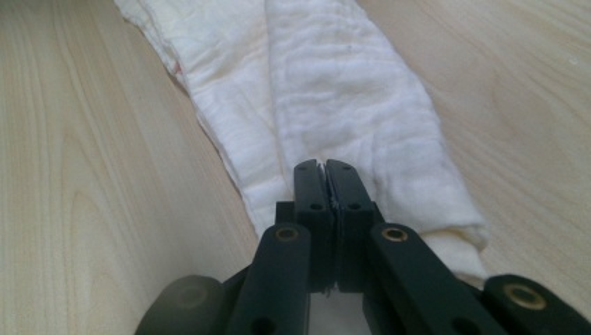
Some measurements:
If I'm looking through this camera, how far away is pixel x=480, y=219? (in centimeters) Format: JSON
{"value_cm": 8.3}
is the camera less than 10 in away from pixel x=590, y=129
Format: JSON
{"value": true}
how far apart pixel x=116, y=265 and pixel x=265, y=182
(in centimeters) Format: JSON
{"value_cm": 7.2}
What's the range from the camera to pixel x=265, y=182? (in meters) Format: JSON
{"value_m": 0.104}
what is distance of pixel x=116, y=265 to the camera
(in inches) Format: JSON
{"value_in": 4.7}
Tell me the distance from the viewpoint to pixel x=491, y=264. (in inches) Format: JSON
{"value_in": 3.4}
